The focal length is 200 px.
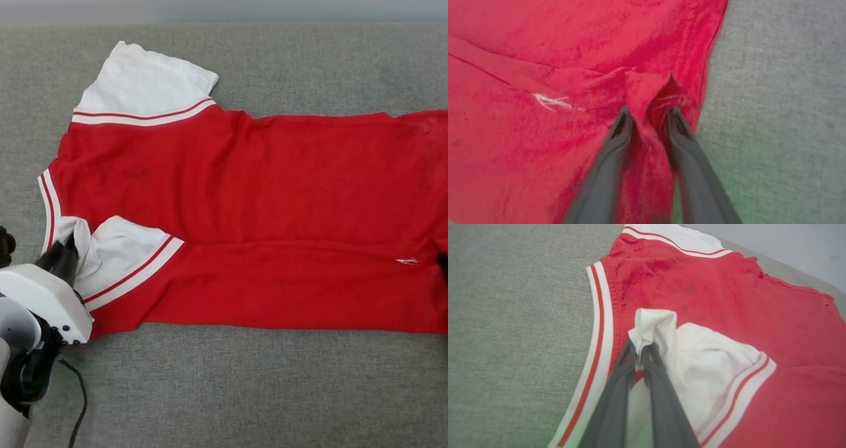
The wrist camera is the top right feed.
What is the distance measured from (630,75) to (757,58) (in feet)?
0.22

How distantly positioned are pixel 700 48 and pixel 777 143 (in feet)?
0.20

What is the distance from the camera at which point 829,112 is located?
0.10 metres

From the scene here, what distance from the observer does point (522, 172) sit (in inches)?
3.80

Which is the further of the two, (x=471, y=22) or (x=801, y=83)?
(x=471, y=22)

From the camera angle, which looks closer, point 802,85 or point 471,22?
point 802,85

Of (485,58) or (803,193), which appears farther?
(485,58)

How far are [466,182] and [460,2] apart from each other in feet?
0.39

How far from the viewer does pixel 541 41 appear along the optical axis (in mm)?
113

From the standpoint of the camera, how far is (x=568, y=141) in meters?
0.10

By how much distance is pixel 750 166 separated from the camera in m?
0.09

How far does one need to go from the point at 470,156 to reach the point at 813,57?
0.19m

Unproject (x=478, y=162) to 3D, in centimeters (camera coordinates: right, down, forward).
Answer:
(-8.4, 2.5, 10.0)

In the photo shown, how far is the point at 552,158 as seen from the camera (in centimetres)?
9.6

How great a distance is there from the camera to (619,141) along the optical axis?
7.7 centimetres

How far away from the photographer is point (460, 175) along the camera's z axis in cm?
9.9

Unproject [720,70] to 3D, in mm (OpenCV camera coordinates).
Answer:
(39, -22, 104)

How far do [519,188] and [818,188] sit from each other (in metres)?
0.14

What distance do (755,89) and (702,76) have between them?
28 mm

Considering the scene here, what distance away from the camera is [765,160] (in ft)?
0.30

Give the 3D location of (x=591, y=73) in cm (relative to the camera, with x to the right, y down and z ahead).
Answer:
(-2.9, -2.0, 10.3)
